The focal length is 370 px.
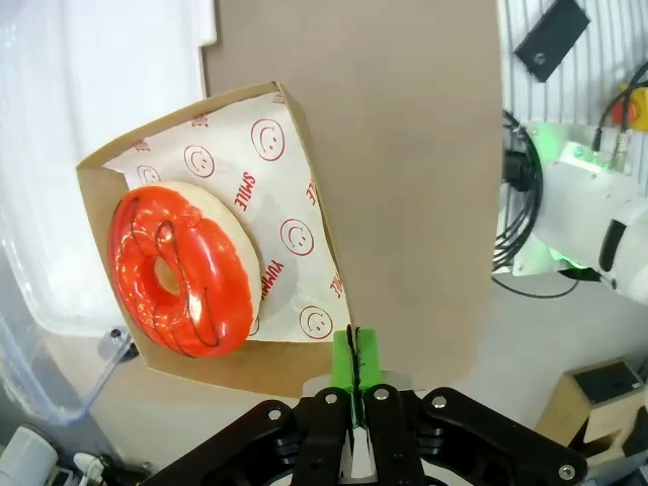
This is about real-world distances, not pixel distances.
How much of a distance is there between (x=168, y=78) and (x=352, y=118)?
0.544 feet

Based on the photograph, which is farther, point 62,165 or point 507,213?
point 507,213

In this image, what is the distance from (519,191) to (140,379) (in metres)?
0.57

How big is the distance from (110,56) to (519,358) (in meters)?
1.77

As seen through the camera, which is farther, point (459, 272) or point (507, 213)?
point (507, 213)

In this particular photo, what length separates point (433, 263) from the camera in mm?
365

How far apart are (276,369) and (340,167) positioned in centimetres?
19.8

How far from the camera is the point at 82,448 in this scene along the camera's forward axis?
6.232 feet

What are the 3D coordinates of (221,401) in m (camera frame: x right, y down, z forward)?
(-0.134, 0.203, 0.445)

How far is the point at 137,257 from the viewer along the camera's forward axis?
15.9cm

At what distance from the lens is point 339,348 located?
0.443ft

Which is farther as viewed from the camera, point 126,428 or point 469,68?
point 126,428

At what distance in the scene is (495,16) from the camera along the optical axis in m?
0.26

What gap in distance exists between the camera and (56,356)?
404mm

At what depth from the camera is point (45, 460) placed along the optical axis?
1786 mm

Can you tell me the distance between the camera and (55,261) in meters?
0.35

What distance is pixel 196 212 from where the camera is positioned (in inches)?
5.64

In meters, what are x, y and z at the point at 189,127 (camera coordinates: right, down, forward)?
(-0.059, -0.053, 0.149)

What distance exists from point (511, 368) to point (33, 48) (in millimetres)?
1877

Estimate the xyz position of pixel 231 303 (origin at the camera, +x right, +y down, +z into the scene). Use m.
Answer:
(-0.038, 0.023, 0.150)

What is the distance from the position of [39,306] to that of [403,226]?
0.44 m

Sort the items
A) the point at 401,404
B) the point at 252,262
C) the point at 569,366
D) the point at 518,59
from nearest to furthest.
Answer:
the point at 401,404 → the point at 252,262 → the point at 518,59 → the point at 569,366

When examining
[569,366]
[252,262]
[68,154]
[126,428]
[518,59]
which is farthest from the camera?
[126,428]
